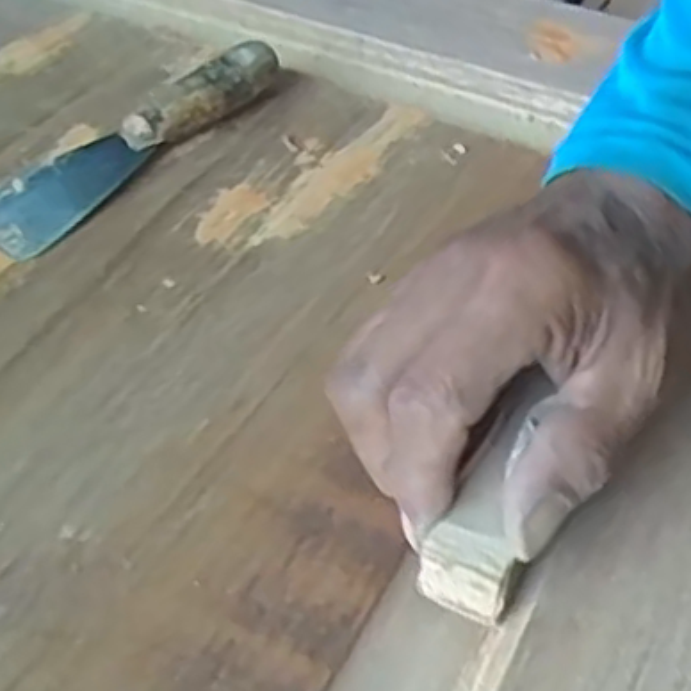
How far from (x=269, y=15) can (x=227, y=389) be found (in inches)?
10.61

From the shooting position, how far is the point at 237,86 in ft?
1.59

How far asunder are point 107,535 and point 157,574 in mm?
21

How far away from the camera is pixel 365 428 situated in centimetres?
30.3

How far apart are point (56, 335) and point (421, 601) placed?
16.6 cm

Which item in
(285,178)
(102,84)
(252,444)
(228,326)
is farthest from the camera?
(102,84)

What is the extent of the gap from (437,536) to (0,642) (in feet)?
0.41

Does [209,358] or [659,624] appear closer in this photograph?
[659,624]

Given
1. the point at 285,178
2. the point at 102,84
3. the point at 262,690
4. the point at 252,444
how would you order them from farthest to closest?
1. the point at 102,84
2. the point at 285,178
3. the point at 252,444
4. the point at 262,690

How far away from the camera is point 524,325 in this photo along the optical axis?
0.28m

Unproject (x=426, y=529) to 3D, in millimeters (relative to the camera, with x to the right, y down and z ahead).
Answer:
(23, 52, 301)

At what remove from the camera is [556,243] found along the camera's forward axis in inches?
11.28

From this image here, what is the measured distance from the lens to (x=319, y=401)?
0.37 meters

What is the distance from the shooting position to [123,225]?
0.43 meters

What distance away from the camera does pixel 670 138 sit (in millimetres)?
327

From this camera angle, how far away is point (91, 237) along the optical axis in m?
0.42

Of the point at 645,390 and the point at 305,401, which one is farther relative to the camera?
the point at 305,401

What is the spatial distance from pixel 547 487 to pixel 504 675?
0.05m

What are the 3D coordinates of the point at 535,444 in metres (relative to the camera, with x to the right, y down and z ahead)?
(0.053, 0.028, 0.295)

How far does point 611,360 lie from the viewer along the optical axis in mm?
301

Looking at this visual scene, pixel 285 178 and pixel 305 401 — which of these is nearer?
pixel 305 401

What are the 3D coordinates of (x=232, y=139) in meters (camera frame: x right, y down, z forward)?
(-0.051, -0.093, 0.482)

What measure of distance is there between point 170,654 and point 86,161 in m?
0.24
